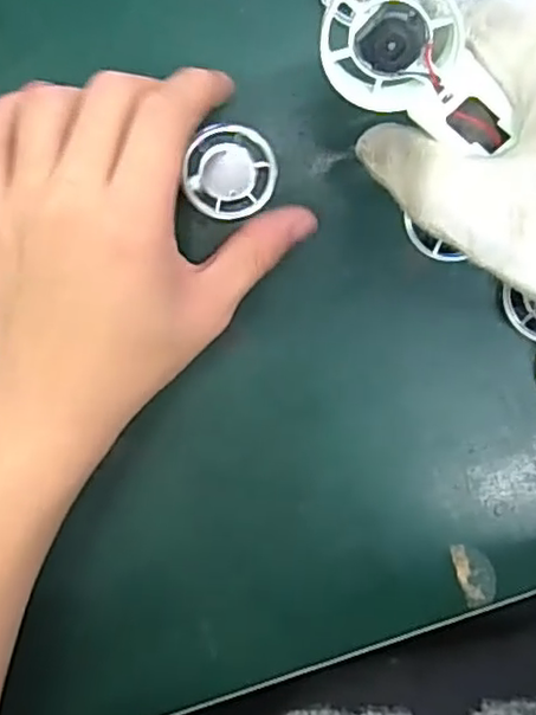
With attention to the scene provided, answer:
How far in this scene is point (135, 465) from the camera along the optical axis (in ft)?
1.11

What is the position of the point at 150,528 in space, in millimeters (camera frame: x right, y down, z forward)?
(-51, 74, 345)

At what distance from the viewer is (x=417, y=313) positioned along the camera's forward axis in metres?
0.33

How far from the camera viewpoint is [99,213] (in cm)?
26.2

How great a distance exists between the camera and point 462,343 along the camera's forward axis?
329 mm

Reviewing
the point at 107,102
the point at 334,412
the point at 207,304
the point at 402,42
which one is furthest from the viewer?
the point at 334,412

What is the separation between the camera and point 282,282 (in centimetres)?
32.4

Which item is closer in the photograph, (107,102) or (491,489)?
(107,102)

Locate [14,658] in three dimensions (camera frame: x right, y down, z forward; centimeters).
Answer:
(-10.7, 12.7, 34.0)

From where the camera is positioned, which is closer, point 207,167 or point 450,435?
point 207,167

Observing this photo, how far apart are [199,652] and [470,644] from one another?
0.15m

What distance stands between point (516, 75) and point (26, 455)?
0.694 feet

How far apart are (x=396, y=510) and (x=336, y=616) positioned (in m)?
0.06

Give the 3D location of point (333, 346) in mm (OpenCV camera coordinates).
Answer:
(29, -6, 333)

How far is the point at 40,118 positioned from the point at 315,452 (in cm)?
17.9

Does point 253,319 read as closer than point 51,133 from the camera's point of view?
No

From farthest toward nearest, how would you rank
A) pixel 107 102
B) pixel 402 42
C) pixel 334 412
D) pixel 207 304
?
1. pixel 334 412
2. pixel 207 304
3. pixel 107 102
4. pixel 402 42

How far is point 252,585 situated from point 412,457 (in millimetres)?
92

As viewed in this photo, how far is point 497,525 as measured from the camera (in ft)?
1.12

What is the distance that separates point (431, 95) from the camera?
214 millimetres

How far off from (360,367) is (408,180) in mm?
124

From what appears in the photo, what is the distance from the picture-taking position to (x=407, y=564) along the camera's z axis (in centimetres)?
34.7

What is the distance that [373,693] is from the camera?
1.272ft
